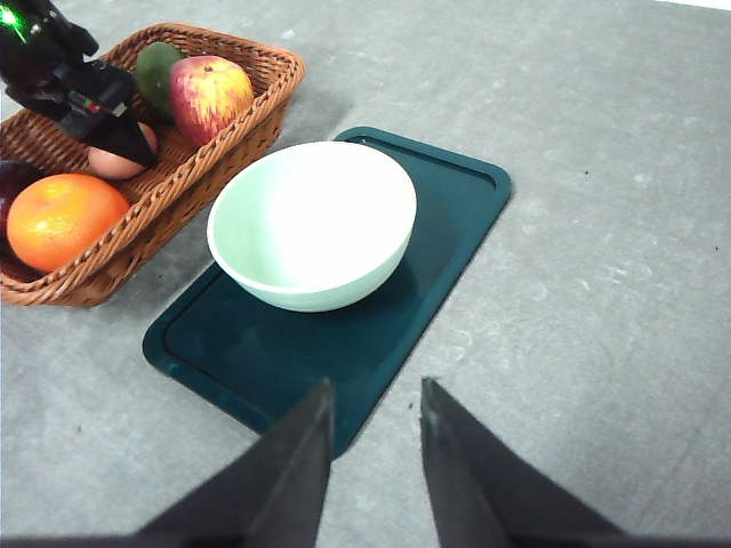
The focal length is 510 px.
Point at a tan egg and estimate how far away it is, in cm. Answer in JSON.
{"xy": [106, 163], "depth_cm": 41.9}
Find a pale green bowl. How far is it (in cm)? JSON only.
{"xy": [311, 223], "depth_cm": 37.1}
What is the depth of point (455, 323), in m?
0.341
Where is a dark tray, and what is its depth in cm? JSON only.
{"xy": [457, 218], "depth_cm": 39.2}
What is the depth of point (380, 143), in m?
0.456
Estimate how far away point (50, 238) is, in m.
0.334
